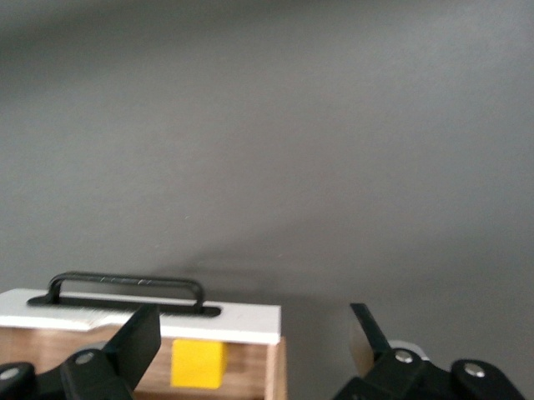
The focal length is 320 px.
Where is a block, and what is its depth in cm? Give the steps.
Position in the image: (199, 364)
Endpoints: (171, 363), (225, 365)
Apparent size = √((225 − 171)² + (365 − 363)²) = 54 px
Real size ≈ 5.4 cm
Depth = focal length × real size ÷ apparent size = 320 × 5.4 ÷ 54 = 32.0 cm
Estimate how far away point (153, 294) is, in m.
0.489
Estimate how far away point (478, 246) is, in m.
0.483
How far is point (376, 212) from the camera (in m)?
0.484
